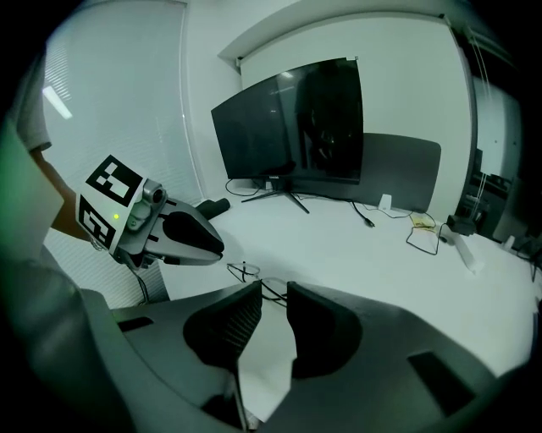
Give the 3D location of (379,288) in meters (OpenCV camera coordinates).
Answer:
(0.185, 0.124, 0.167)

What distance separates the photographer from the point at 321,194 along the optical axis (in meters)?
0.540

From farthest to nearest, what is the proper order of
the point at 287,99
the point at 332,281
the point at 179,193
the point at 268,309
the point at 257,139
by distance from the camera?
the point at 179,193
the point at 257,139
the point at 287,99
the point at 332,281
the point at 268,309

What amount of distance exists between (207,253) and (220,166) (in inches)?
32.92

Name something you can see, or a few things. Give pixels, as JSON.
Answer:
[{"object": "glasses", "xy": [253, 275]}]

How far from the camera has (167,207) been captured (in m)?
0.157

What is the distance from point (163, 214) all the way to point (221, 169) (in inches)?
31.59

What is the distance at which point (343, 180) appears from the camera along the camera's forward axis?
369mm

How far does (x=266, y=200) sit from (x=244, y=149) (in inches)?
9.98

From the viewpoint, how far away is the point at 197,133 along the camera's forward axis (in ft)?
2.185

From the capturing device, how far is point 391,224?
309mm

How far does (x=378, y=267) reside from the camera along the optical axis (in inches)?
8.06

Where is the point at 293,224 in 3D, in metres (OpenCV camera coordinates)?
(0.062, 0.021, 0.386)

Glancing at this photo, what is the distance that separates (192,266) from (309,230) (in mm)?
323

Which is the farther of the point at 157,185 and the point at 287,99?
the point at 287,99

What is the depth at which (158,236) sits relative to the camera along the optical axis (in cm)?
12.8

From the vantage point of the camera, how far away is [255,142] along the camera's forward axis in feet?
1.555

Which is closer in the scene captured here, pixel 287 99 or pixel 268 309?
pixel 268 309
